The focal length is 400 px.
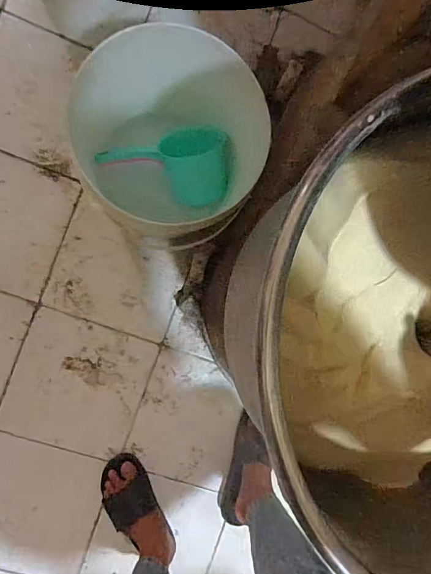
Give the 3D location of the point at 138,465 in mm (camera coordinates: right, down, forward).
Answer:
(-178, 416, 935)

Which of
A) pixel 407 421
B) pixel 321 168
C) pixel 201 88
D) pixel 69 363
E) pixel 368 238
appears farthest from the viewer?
pixel 69 363

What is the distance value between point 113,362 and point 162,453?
0.834 ft

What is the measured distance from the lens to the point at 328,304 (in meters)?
0.45

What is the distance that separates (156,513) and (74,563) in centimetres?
23.8

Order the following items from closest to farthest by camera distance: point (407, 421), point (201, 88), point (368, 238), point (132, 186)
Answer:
point (368, 238) → point (407, 421) → point (201, 88) → point (132, 186)

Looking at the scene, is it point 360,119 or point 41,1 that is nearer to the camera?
point 360,119

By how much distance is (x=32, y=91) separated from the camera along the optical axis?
2.823 ft

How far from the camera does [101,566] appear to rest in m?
0.95

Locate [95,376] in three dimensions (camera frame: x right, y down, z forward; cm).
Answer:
(-27.7, 20.8, 93.2)

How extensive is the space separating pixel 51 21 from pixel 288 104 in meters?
0.55

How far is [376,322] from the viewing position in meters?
0.47

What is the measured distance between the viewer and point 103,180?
0.76 meters

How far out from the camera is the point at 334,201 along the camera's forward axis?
418mm

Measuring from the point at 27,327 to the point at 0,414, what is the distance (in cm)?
20.5

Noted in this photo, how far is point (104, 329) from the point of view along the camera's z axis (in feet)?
3.03

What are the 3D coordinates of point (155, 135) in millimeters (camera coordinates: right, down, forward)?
(-113, -288, 766)

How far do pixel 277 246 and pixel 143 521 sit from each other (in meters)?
0.87

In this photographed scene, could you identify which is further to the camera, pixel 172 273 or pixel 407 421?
pixel 172 273

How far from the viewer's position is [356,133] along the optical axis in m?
0.32

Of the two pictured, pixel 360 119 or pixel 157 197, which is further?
pixel 157 197

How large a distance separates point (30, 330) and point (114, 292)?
0.20 metres

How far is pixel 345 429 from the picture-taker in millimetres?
513
